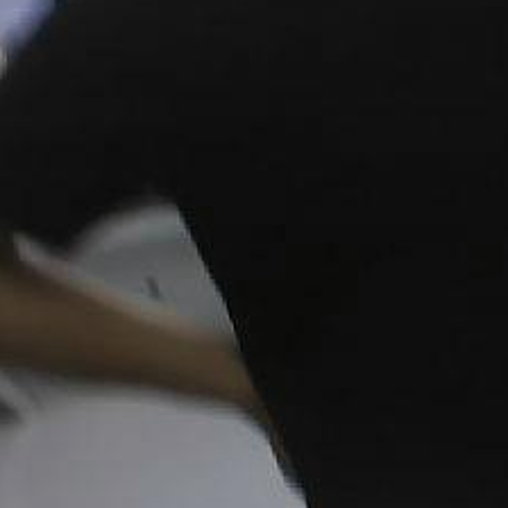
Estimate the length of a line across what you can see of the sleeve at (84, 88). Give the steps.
True span ≈ 11.1 cm
Edges: (31, 38), (167, 168)
Span in pixels = √((167 − 31)² + (168 − 38)²) = 188 px
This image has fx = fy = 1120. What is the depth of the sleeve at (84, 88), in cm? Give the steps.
Depth = focal length × true span ÷ span in pixels = 1120 × 11.1 ÷ 188 = 66.1 cm
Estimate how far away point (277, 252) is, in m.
0.636
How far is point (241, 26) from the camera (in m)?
0.614
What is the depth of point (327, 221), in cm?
62.2
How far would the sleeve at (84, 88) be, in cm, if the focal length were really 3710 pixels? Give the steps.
Depth = focal length × true span ÷ span in pixels = 3710 × 11.1 ÷ 188 = 219.0 cm
